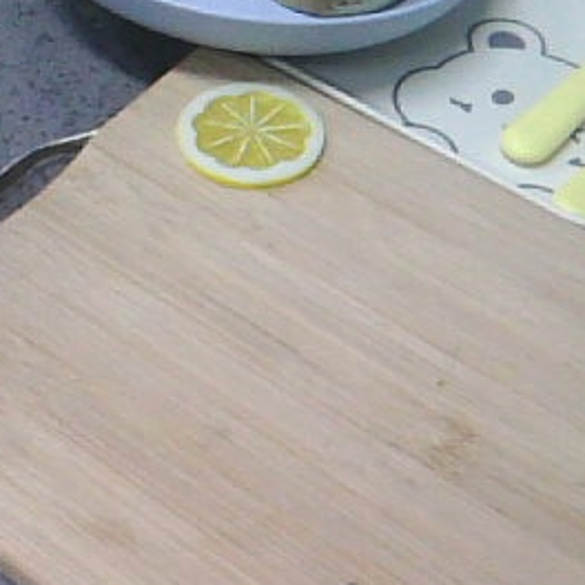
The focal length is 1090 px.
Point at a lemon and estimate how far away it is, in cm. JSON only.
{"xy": [247, 134], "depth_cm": 43.3}
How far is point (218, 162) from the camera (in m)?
0.42
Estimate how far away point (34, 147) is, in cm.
45.2
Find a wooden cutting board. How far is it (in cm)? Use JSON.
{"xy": [202, 406], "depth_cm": 36.4}
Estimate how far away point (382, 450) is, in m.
0.36
